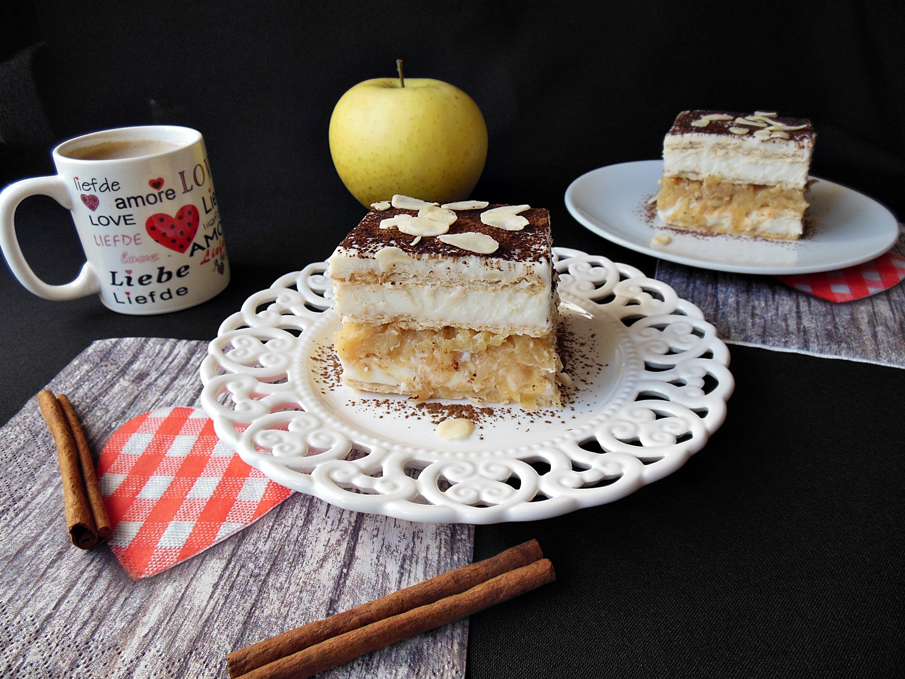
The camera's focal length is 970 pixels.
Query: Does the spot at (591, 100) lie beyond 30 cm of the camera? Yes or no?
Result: Yes
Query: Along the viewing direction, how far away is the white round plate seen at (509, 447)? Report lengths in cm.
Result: 34.9 cm
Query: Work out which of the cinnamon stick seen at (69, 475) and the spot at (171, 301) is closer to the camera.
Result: The cinnamon stick seen at (69, 475)
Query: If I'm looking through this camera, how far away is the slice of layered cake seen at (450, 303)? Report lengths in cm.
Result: 37.4 cm
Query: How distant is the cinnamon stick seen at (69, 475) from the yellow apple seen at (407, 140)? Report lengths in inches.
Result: 10.6 in
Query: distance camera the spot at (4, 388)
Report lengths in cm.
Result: 41.3 cm
